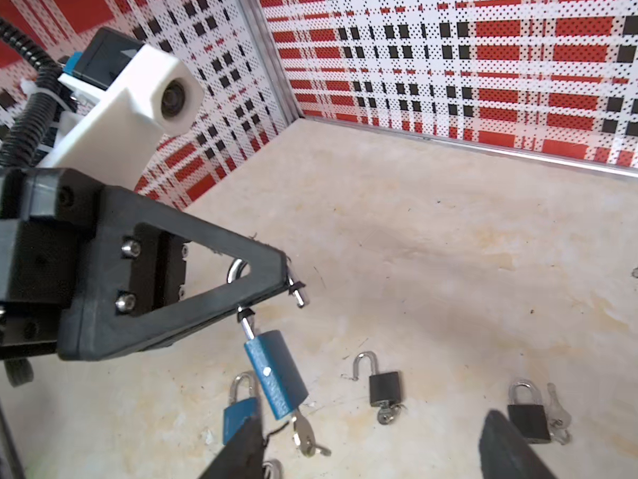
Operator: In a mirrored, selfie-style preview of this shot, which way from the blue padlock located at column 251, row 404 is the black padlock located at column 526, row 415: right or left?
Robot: Left
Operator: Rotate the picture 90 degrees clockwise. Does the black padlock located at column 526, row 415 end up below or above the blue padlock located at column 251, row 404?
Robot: Below
